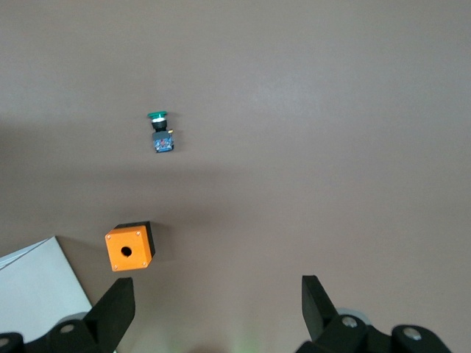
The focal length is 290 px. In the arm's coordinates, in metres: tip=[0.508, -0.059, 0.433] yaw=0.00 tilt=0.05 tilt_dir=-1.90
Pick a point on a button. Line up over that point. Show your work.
Button: at (160, 132)
Spot straight below the gripper: (233, 172)
Error right in the image ~ -0.143 m
Error up in the image ~ 0.084 m
Image right, in the arm's axes = (cos(yaw), sin(yaw)) = (cos(0.00), sin(0.00)) = (1.000, 0.000)
Image up, in the arm's axes = (-sin(yaw), cos(yaw)) = (0.000, 1.000)
Move = error right * image right + error up * image up = -0.143 * (1.000, 0.000) + 0.084 * (0.000, 1.000) = (-0.143, 0.084) m
New position = tip + move = (0.508, -0.059) + (-0.143, 0.084) = (0.365, 0.025) m
Distance to move = sqrt((-0.143)**2 + 0.084**2) = 0.166 m
Lined up already (within 0.02 m)? 0.166 >= 0.02, so no
